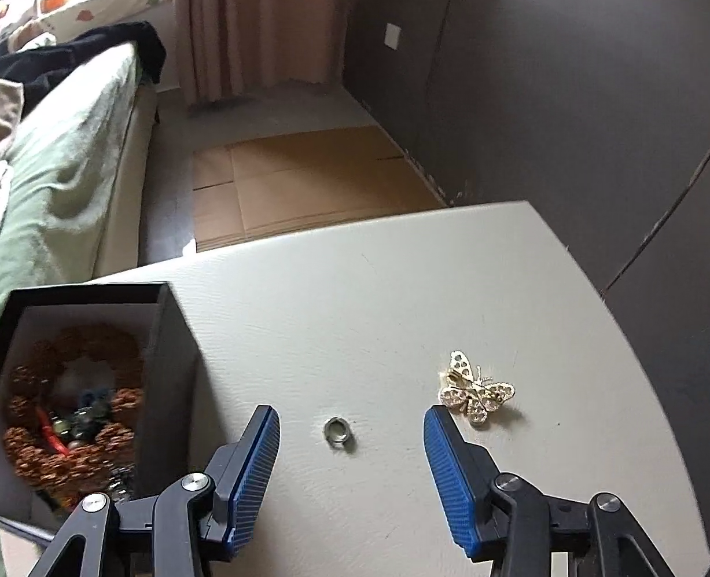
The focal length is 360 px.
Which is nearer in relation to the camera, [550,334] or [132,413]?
[132,413]

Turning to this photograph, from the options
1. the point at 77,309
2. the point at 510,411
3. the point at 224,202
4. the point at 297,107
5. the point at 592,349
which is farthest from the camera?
the point at 297,107

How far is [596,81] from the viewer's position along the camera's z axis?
442mm

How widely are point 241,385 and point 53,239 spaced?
31.4 cm

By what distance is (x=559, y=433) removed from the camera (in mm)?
170

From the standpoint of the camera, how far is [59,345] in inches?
5.36

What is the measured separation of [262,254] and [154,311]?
0.09 m

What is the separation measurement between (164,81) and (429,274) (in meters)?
1.52

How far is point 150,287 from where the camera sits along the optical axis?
0.441 ft

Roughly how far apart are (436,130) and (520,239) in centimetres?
81.6

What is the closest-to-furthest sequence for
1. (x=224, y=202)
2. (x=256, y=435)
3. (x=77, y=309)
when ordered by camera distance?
1. (x=256, y=435)
2. (x=77, y=309)
3. (x=224, y=202)

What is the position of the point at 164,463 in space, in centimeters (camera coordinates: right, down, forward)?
(-7.6, 6.7, 11.4)

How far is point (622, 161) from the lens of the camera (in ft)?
1.48

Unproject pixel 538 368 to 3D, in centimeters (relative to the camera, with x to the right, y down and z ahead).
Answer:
(11.3, 4.7, 19.5)

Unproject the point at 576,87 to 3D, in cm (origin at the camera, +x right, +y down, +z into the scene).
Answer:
(40.6, -38.3, 48.9)

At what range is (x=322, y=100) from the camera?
1361 millimetres

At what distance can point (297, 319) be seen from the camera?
0.20 meters

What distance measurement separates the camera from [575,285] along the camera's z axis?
238mm

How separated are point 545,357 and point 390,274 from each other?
0.374 feet

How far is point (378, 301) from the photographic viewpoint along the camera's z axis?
213mm

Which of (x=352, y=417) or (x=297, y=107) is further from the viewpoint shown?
(x=297, y=107)

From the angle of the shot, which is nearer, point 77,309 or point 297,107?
point 77,309

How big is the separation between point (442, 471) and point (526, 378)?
130 millimetres
